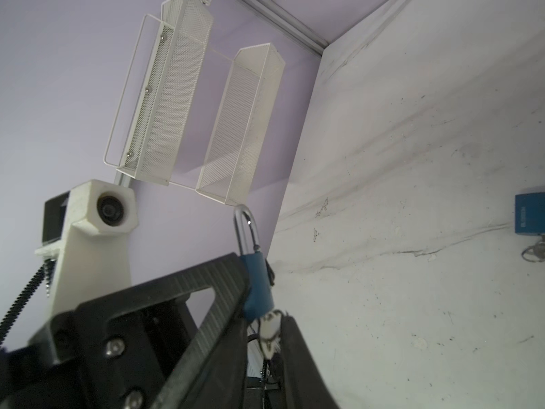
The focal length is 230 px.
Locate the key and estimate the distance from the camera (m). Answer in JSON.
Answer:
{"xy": [270, 329], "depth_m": 0.096}

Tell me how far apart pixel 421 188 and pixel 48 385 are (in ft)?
1.243

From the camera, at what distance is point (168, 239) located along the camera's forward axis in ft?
1.871

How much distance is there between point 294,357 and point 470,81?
0.381 m

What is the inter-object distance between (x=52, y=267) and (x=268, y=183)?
554 mm

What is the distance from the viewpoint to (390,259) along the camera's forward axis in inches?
13.12

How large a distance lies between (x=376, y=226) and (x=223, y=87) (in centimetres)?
47.0

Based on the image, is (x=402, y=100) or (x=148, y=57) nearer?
(x=402, y=100)

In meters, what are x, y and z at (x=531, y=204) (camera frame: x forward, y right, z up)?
(0.218, 0.231, 0.001)

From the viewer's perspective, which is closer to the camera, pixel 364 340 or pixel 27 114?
pixel 364 340

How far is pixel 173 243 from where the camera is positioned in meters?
0.577

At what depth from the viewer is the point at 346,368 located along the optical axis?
352 millimetres

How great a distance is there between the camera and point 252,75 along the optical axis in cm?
57.1

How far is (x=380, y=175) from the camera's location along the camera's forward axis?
0.383 metres

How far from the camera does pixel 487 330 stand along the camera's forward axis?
0.234m

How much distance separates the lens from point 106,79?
0.466m

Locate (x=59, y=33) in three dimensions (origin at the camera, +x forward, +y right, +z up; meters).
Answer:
(0.424, -0.423, 0.318)

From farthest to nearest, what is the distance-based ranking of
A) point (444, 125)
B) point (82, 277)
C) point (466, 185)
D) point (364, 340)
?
point (364, 340) > point (444, 125) > point (466, 185) > point (82, 277)
